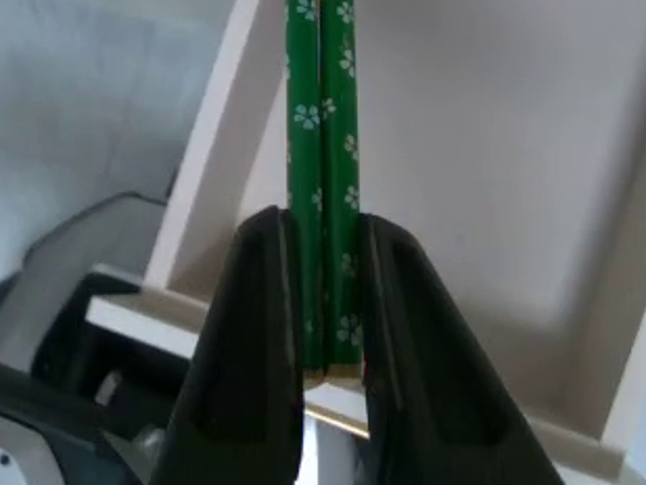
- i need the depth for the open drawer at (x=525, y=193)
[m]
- The camera is 0.627 meters from the open drawer at (x=525, y=193).
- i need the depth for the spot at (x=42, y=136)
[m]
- The camera is 1.069 meters from the spot at (x=42, y=136).
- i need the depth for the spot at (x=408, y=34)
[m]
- The camera is 0.650 meters from the spot at (x=408, y=34).
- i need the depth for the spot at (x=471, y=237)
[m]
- The camera is 0.625 meters from the spot at (x=471, y=237).
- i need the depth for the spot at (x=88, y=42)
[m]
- The camera is 1.055 meters from the spot at (x=88, y=42).
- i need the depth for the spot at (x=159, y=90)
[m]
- The camera is 1.042 meters from the spot at (x=159, y=90).
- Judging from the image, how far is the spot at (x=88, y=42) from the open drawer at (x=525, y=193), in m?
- ~0.748 meters
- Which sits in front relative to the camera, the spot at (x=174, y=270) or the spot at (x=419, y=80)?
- The spot at (x=174, y=270) sits closer.
